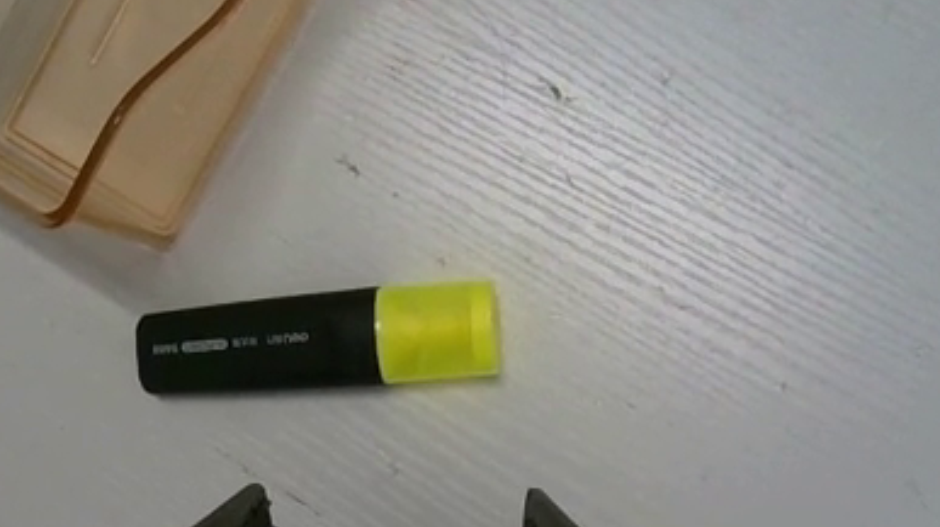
Does the yellow-ended marker near 435,329 fit in 4.6 centimetres of space side to side? yes
Find the depth of the yellow-ended marker near 435,329. Round it. The range from the camera to the yellow-ended marker near 435,329 is 26 centimetres.
